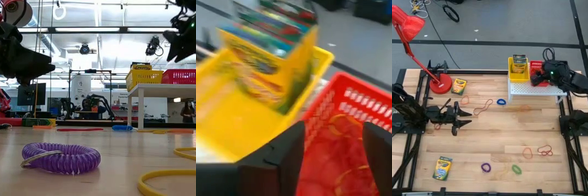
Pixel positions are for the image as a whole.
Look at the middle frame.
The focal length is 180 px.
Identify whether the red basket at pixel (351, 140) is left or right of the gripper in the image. Right
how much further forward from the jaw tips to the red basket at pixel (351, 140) 85 mm
